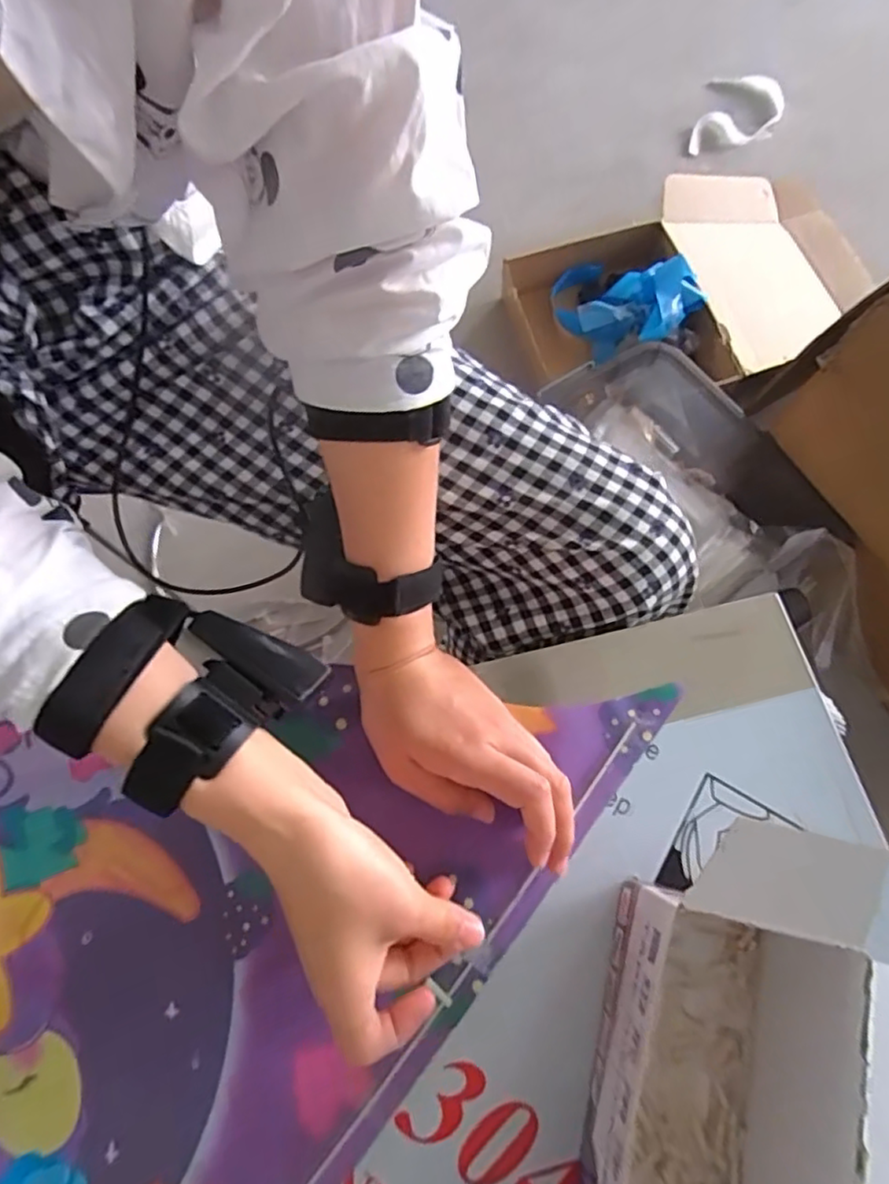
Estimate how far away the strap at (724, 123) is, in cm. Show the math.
Edge pixels: (691, 128), (785, 105)
Actual span ≈ 18.1 cm
Span in pixels = √((785 − 691)² + (128 − 105)²) = 97 px
Focal length ≈ 630 px
Distance from the camera = focal length × actual span ÷ span in pixels = 630 × 18.1 ÷ 97 = 117.6 cm
